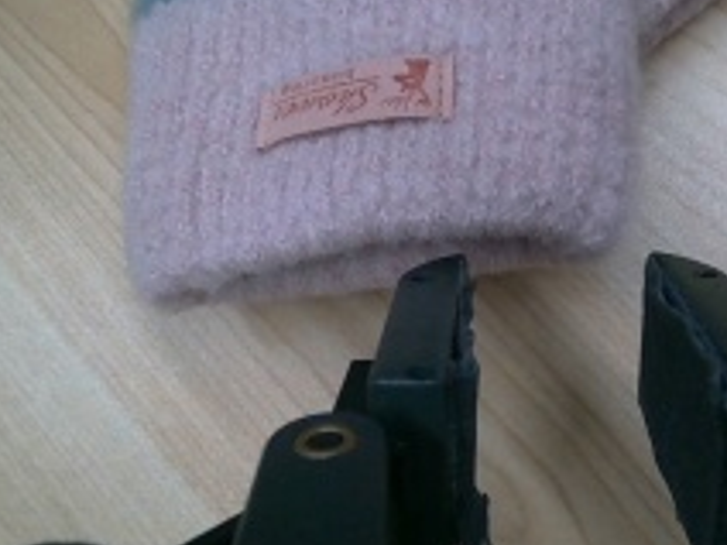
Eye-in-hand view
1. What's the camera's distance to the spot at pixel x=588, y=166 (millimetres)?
The depth is 93 millimeters.
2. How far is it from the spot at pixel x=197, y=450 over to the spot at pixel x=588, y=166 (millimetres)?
Roughly 82 millimeters in a straight line.
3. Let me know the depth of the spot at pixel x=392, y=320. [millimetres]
83 millimeters, roughly.
